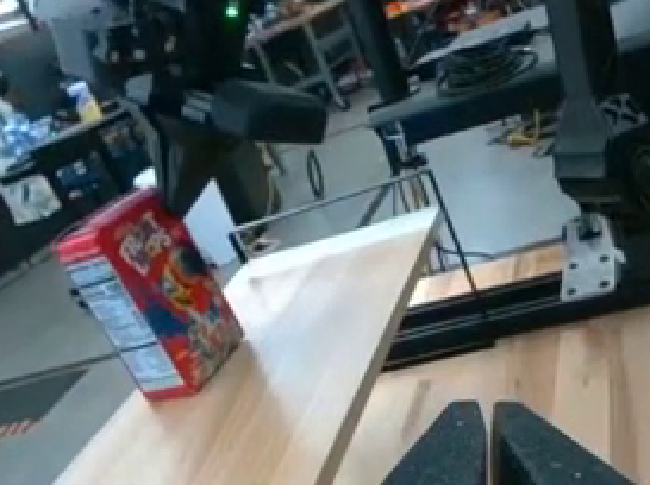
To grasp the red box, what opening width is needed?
3.1 in
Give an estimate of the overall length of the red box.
5.0 in
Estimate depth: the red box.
18.7 in
